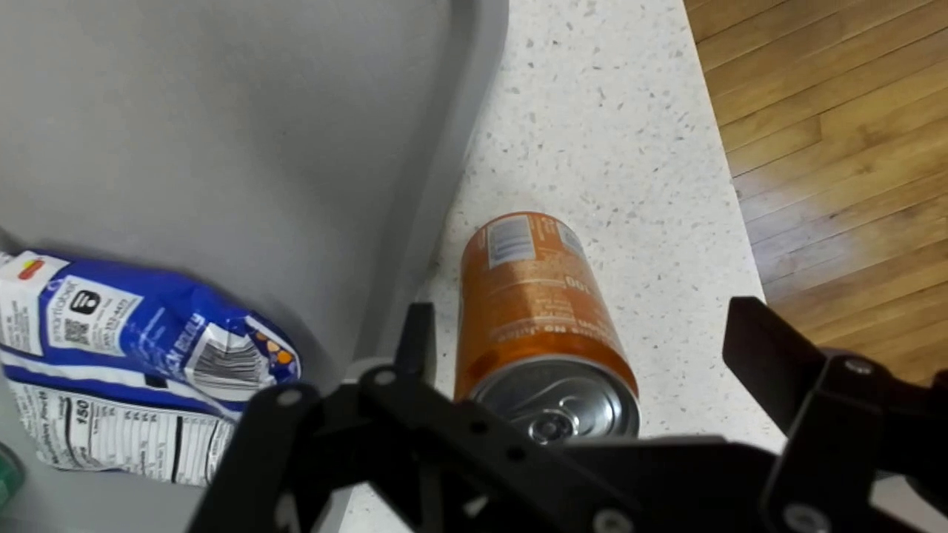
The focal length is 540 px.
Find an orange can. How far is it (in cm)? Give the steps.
Position in the image: (534, 288)
Endpoints: (458, 333), (612, 322)
Size in pixels = √((612 − 458)² + (333 − 322)²) = 154 px
Actual size ≈ 4.9 cm
Depth = focal length × actual size / size in pixels = 540 × 4.9 / 154 = 17.2 cm
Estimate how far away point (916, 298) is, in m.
1.186
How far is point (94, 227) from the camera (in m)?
0.233
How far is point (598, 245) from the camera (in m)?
0.239
